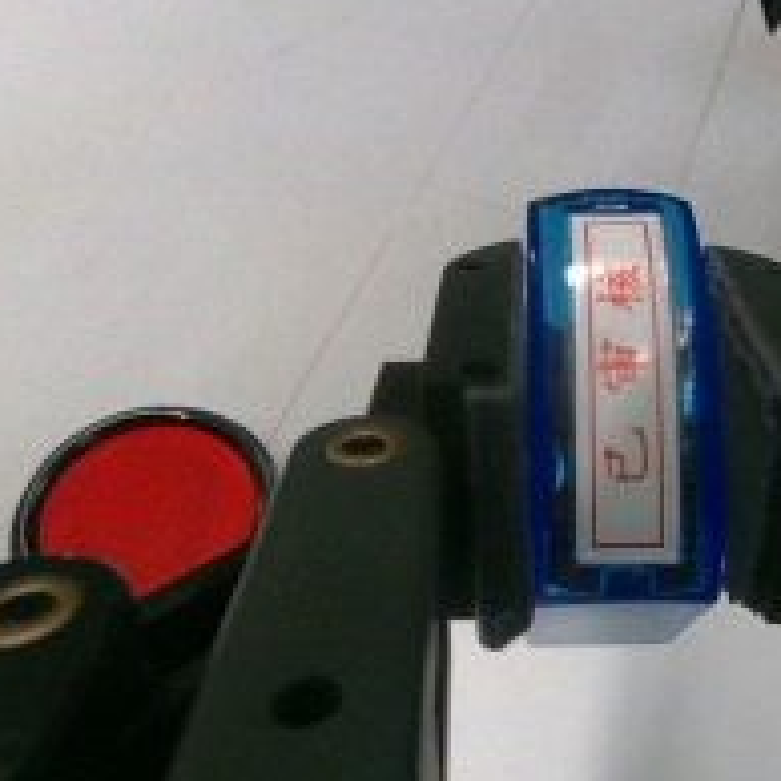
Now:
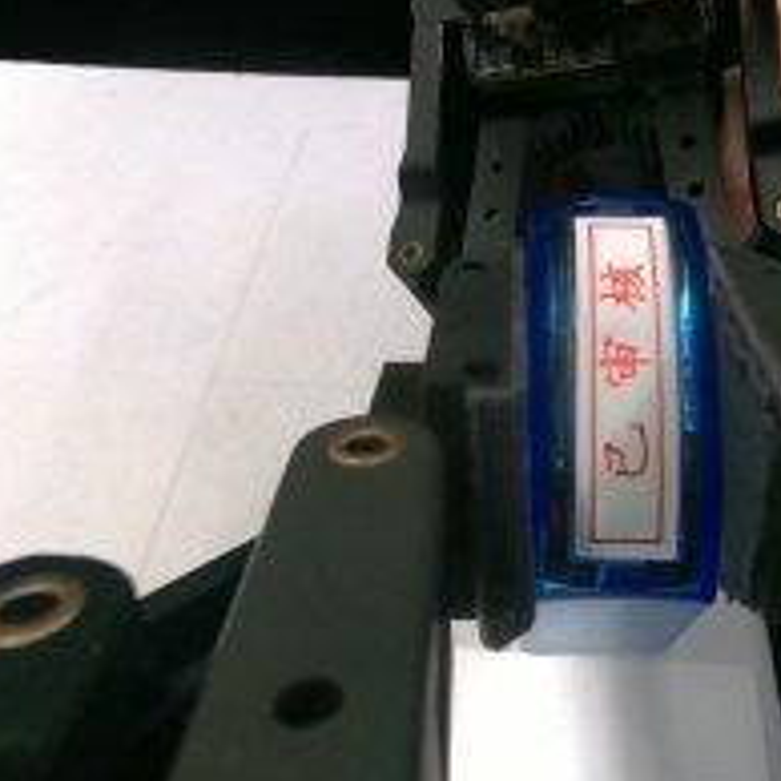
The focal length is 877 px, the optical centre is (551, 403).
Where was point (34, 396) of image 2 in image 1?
[252, 155]
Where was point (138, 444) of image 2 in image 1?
[341, 229]
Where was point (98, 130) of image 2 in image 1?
out of view
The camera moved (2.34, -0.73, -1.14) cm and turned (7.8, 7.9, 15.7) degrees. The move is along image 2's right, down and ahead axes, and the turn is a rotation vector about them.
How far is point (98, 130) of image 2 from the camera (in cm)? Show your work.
Same point in image 1: out of view, so can't triangulate
Depth by eye ~ 45.2 cm
